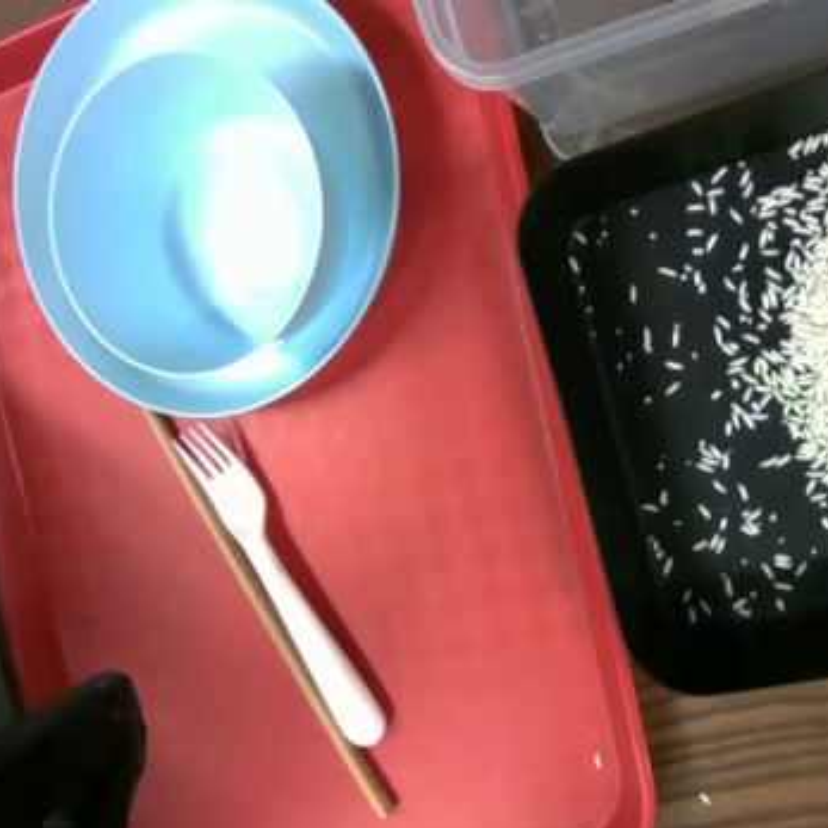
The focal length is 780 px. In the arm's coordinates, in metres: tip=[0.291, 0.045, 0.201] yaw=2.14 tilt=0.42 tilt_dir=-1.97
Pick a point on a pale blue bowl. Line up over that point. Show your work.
Pale blue bowl: at (285, 36)
Spot straight below the gripper: (651, 473)
Gap right in the image ≈ -0.145 m
Gap up in the image ≈ 0.171 m
Image right, in the arm's axes = (cos(yaw), sin(yaw)) = (cos(2.14), sin(2.14)) = (-0.539, 0.842)
Image up, in the arm's axes = (-sin(yaw), cos(yaw)) = (-0.842, -0.539)
Move = gap right × image right + gap up × image up = -0.145 × (-0.539, 0.842) + 0.171 × (-0.842, -0.539) = (-0.066, -0.214) m
New position = tip + move = (0.291, 0.045) + (-0.066, -0.214) = (0.225, -0.169) m
Distance to move = √((-0.066)² + (-0.214)²) = 0.224 m
Lined up before moving (within 0.02 m)? 0.224 ≥ 0.02, so no
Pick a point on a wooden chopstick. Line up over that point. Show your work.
Wooden chopstick: at (242, 569)
Spot straight below the gripper: (651, 473)
Gap right in the image ≈ -0.180 m
Gap up in the image ≈ -0.050 m
Image right, in the arm's axes = (cos(yaw), sin(yaw)) = (cos(2.14), sin(2.14)) = (-0.539, 0.842)
Image up, in the arm's axes = (-sin(yaw), cos(yaw)) = (-0.842, -0.539)
Move = gap right × image right + gap up × image up = -0.180 × (-0.539, 0.842) + (-0.050) × (-0.842, -0.539) = (0.139, -0.125) m
New position = tip + move = (0.291, 0.045) + (0.139, -0.125) = (0.430, -0.080) m
Distance to move = √(0.139² + (-0.125)²) = 0.187 m
Lined up before moving (within 0.02 m)? 0.187 ≥ 0.02, so no
